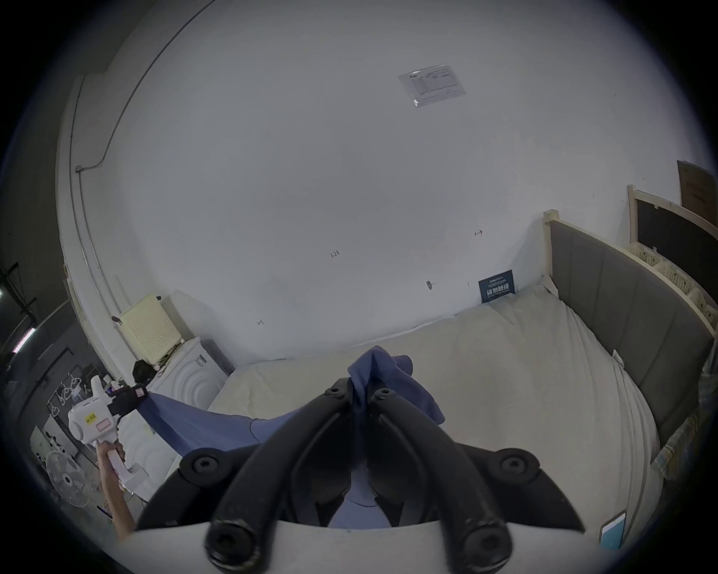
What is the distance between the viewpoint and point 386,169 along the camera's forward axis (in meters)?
0.726

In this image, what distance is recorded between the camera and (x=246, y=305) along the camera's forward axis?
115.8 cm

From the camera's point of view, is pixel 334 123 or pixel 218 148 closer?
pixel 334 123

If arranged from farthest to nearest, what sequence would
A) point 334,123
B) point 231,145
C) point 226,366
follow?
point 226,366
point 231,145
point 334,123

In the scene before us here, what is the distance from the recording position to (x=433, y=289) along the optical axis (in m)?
0.910

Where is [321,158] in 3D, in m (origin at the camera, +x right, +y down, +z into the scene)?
(-0.148, -0.515, 0.742)

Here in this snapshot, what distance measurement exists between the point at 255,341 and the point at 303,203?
951 millimetres

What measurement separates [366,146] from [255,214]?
0.586m

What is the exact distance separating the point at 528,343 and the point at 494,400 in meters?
0.250

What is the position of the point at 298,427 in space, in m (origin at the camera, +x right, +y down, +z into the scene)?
(-0.022, 0.051, 0.065)

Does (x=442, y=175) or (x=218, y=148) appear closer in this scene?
(x=442, y=175)

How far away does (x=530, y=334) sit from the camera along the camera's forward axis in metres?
0.586

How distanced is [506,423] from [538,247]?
0.757 m

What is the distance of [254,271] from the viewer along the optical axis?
1.036 metres

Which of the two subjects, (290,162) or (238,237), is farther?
(238,237)

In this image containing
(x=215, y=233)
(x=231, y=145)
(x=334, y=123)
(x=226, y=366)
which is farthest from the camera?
(x=226, y=366)

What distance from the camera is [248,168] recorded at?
79.8cm

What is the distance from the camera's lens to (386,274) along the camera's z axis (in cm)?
91.9

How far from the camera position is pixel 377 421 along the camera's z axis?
3.05 inches

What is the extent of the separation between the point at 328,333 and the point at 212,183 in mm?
1027

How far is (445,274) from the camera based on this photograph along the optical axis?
871mm

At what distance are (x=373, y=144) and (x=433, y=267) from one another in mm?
557

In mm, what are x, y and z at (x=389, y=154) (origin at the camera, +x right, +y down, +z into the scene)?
(114, -502, 697)
